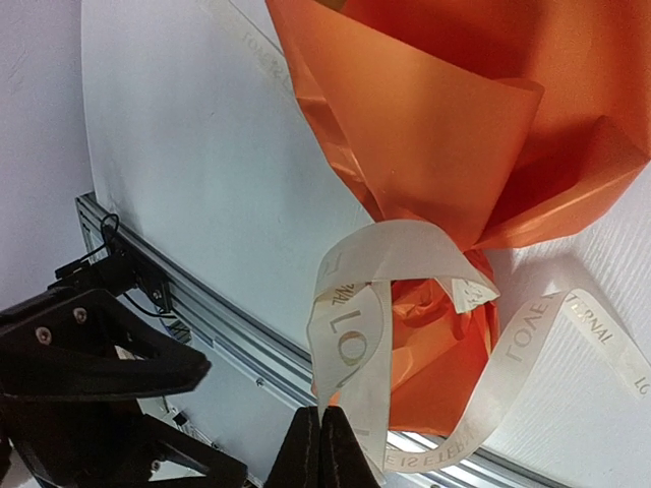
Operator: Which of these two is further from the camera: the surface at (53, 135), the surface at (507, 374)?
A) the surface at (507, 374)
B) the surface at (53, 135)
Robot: B) the surface at (53, 135)
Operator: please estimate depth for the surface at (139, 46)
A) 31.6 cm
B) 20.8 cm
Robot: A) 31.6 cm
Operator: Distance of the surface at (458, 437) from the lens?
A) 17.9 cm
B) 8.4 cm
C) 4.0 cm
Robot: A) 17.9 cm
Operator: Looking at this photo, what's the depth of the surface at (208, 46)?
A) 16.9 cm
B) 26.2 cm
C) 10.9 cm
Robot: B) 26.2 cm
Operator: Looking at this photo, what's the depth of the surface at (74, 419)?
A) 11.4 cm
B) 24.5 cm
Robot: A) 11.4 cm
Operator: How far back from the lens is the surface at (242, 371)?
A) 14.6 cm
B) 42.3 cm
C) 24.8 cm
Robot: B) 42.3 cm
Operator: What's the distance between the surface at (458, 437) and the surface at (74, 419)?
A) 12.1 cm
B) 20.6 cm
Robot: B) 20.6 cm
